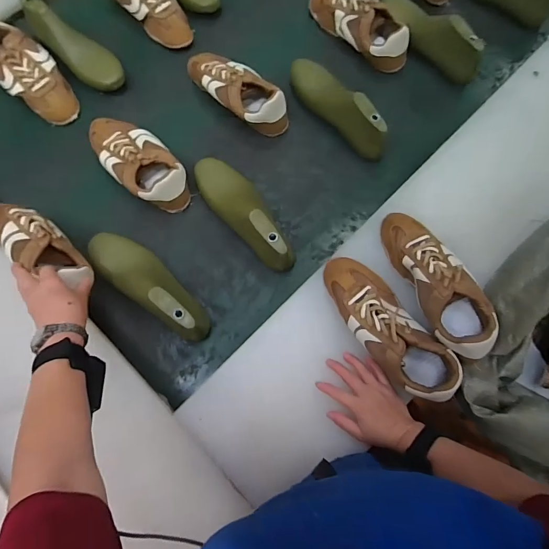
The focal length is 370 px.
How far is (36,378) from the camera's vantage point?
0.409m

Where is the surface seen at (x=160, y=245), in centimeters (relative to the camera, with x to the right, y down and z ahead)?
(-21.4, -5.4, 69.4)

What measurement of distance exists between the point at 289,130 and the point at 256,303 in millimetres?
354

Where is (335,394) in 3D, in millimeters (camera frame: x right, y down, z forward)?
(91, 180, 552)

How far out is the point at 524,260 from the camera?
1.771 ft

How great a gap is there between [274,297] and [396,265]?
210 millimetres

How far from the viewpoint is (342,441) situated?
20.99 inches

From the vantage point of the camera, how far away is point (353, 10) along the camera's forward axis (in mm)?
749

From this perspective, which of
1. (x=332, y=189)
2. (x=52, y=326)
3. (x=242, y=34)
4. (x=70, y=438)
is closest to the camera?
(x=70, y=438)

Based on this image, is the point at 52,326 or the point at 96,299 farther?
the point at 96,299

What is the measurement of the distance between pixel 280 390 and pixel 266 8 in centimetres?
82.5

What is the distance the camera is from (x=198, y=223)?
698 mm

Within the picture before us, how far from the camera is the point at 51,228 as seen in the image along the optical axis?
60.7 cm

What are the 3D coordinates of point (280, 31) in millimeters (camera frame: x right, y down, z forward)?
(13, -545, 826)

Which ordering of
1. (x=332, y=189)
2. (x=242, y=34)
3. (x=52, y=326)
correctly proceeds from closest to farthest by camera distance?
(x=52, y=326) → (x=332, y=189) → (x=242, y=34)

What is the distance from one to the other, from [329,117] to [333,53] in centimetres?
20.7

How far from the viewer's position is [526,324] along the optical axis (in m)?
0.523

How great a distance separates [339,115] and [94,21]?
567mm

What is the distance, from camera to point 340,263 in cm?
59.3

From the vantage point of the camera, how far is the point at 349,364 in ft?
1.873

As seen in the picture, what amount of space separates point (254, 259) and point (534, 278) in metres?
0.424

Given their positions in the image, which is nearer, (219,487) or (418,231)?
(219,487)

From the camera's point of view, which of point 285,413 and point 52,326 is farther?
point 285,413
